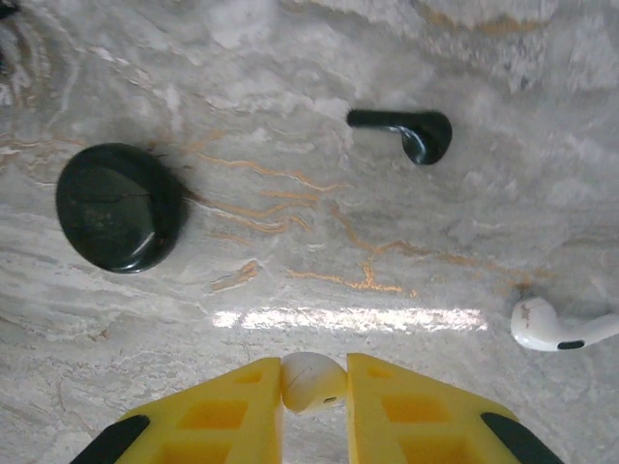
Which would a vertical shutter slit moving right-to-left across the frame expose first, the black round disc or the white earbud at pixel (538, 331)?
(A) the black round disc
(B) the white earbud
(B) the white earbud
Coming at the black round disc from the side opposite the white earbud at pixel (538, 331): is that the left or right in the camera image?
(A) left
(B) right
(A) left
